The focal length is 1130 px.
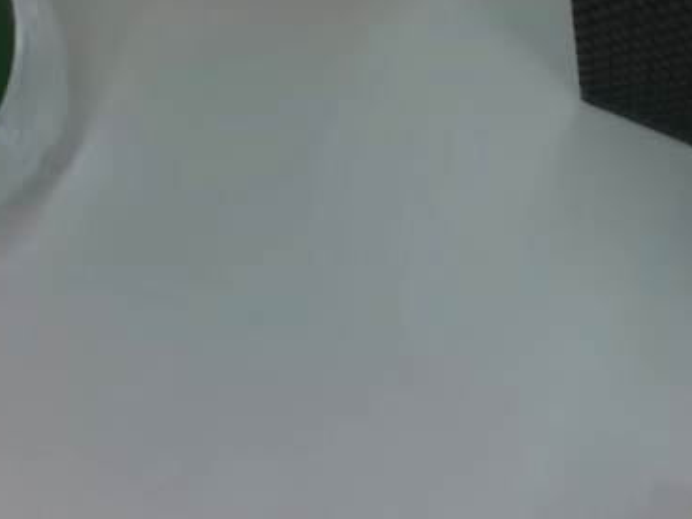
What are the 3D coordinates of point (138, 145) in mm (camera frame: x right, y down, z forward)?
(-40, -22, 227)

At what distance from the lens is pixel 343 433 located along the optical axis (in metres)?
0.209

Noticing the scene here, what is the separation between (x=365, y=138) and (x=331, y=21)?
25 millimetres

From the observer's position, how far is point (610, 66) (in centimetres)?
18.2

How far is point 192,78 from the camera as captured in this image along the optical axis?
0.743 feet

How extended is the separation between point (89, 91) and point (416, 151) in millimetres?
67

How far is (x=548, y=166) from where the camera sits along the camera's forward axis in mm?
207

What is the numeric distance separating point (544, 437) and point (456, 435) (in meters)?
0.016

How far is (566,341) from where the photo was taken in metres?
0.202

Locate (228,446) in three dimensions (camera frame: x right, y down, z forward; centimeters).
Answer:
(-2.1, 3.4, 21.3)

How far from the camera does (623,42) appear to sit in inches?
6.57

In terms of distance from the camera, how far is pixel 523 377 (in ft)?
0.664

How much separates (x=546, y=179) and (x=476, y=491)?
58mm

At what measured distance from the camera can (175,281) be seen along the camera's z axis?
0.221 meters

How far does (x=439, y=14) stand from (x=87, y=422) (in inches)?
4.01

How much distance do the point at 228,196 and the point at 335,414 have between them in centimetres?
4.7

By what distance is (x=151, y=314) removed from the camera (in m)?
0.221

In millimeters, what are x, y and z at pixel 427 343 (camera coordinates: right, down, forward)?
(15, 15, 208)
